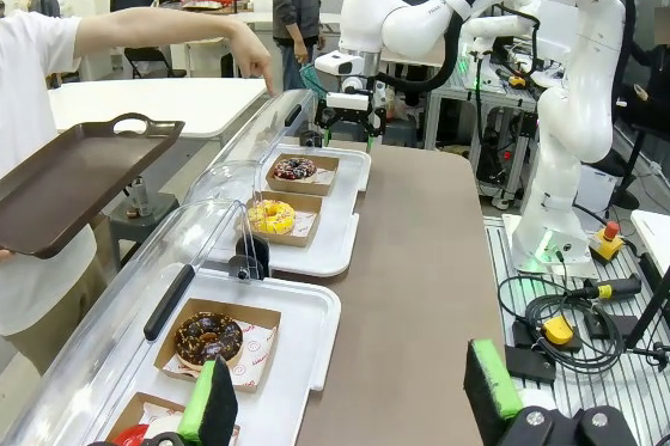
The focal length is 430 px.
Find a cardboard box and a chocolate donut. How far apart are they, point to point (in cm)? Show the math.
Cardboard box: pixel (326, 163), depth: about 99.6 cm
Chocolate donut: pixel (293, 169), depth: about 94.1 cm
Difference across the image: about 7.6 cm
Depth difference = 99.6 - 94.1 = 5.5 cm
Distance = sqrt(difference across the image^2 + depth difference^2) = sqrt(7.6^2 + 5.5^2) = 9.4 cm
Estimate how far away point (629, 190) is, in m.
2.72
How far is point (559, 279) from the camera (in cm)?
89.6
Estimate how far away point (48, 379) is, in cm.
34.2
